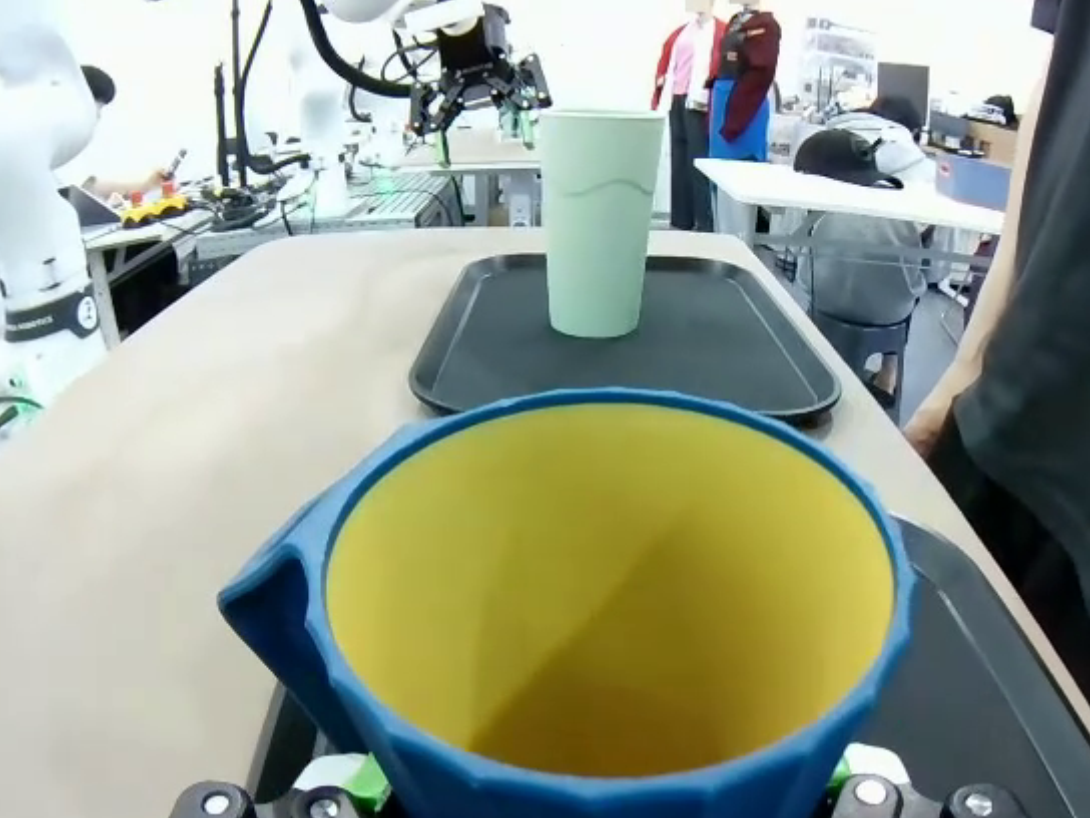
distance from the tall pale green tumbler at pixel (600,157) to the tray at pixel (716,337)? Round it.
Roughly 16 centimetres
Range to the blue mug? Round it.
Roughly 14 centimetres
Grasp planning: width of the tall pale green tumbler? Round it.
Roughly 7 centimetres
